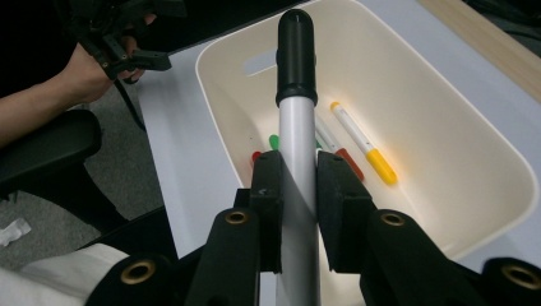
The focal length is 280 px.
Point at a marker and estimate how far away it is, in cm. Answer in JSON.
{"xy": [384, 170], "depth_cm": 32.7}
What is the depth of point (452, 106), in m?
0.223
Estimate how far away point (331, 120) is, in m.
0.381
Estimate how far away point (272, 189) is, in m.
0.077
